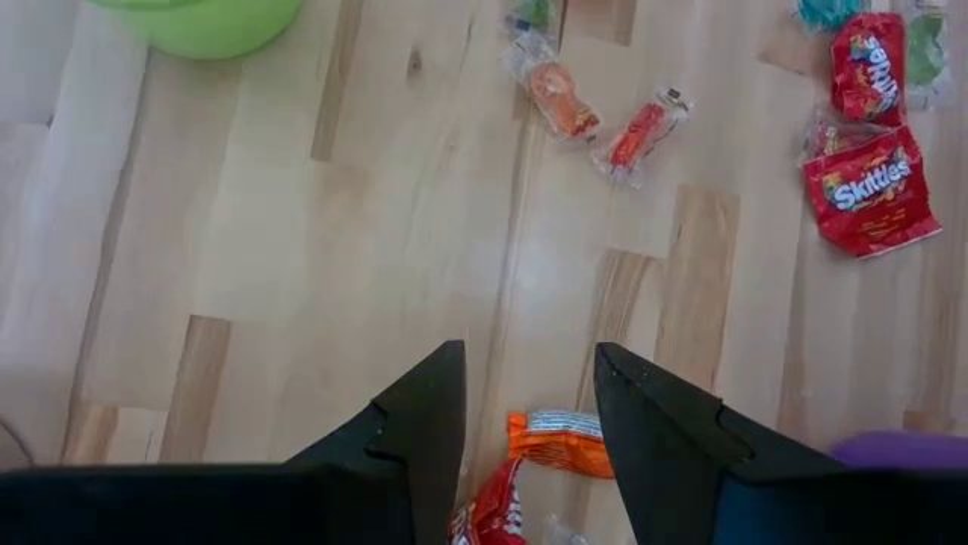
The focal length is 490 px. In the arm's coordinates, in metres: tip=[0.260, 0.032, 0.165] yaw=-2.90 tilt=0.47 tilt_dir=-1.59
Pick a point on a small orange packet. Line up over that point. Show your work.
Small orange packet: pixel (555, 438)
Spot straight below the gripper: (469, 342)
Error right in the image ≈ 0.046 m
Error up in the image ≈ -0.052 m
Image right, in the arm's axes = (cos(yaw), sin(yaw)) = (cos(-2.90), sin(-2.90)) = (-0.971, -0.239)
Image up, in the arm's axes = (-sin(yaw), cos(yaw)) = (0.239, -0.971)
Move = error right × image right + error up × image up = 0.046 × (-0.971, -0.239) + (-0.052) × (0.239, -0.971) = (-0.057, 0.039) m
Target = tip + move = (0.260, 0.032) + (-0.057, 0.039) = (0.203, 0.071) m
Length of the move = √((-0.057)² + 0.039²) = 0.069 m
Lined up to begin with (within 0.02 m)? 0.069 ≥ 0.02, so no
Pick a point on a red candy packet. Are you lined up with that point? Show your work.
Red candy packet: pixel (868, 50)
Spot straight below the gripper: (469, 342)
Error right in the image ≈ 0.255 m
Error up in the image ≈ 0.181 m
Image right, in the arm's axes = (cos(yaw), sin(yaw)) = (cos(-2.90), sin(-2.90)) = (-0.971, -0.239)
Image up, in the arm's axes = (-sin(yaw), cos(yaw)) = (0.239, -0.971)
Move = error right × image right + error up × image up = 0.255 × (-0.971, -0.239) + 0.181 × (0.239, -0.971) = (-0.204, -0.237) m
Target = tip + move = (0.260, 0.032) + (-0.204, -0.237) = (0.056, -0.205) m
Length of the move = √((-0.204)² + (-0.237)²) = 0.313 m
Lined up (within 0.02 m)? 0.313 ≥ 0.02, so no
